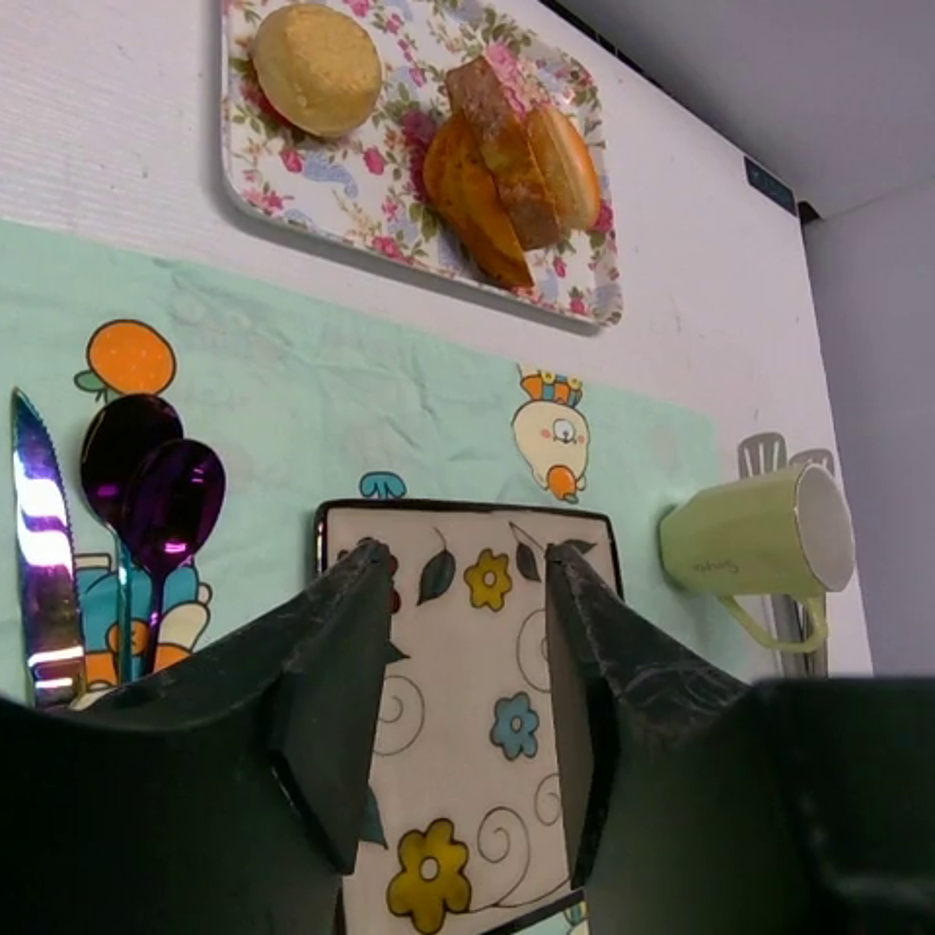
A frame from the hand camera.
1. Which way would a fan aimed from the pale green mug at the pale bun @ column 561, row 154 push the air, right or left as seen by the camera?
left
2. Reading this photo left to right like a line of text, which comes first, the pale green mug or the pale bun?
the pale bun
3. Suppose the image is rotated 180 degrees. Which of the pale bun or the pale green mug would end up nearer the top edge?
the pale green mug
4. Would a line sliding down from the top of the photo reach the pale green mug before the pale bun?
no
